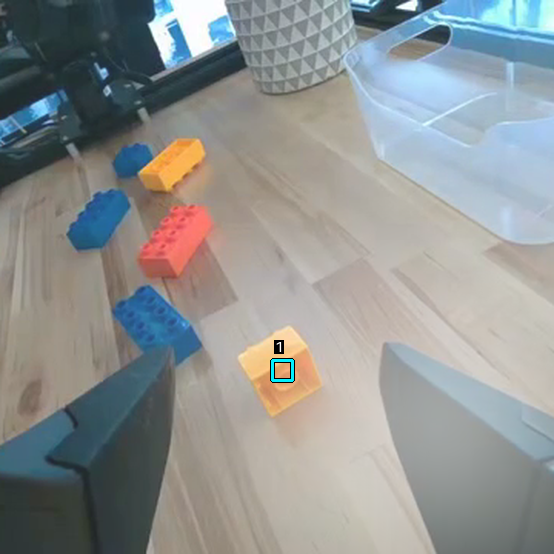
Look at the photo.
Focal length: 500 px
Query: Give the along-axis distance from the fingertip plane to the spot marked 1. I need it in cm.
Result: The gripper's remaining advance to be level with the spot marked 1 is 11.6 cm.
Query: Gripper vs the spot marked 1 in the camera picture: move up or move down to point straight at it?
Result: In this camera frame, the fingers aim at the spot marked 1 once they move down.
